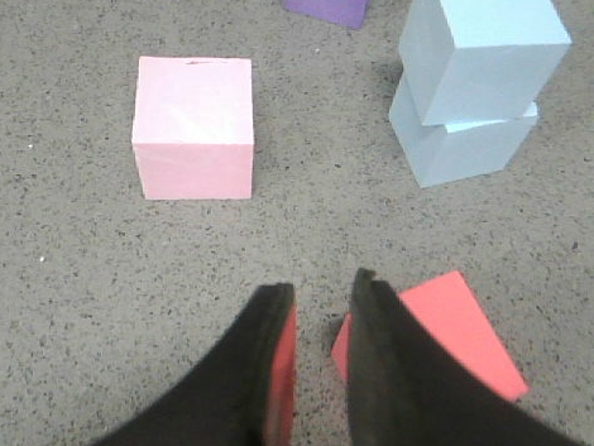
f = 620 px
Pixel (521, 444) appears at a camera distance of 69 millimetres.
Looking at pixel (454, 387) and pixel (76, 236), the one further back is pixel (76, 236).
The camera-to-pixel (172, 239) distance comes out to 359 millimetres.
